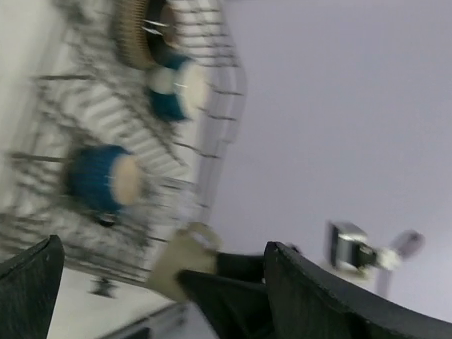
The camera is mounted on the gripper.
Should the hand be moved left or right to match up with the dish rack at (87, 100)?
left
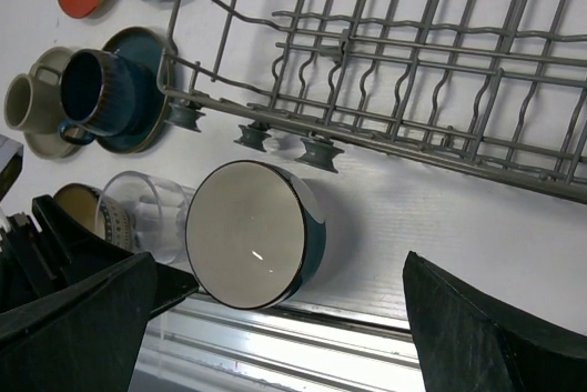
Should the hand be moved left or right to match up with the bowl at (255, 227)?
left
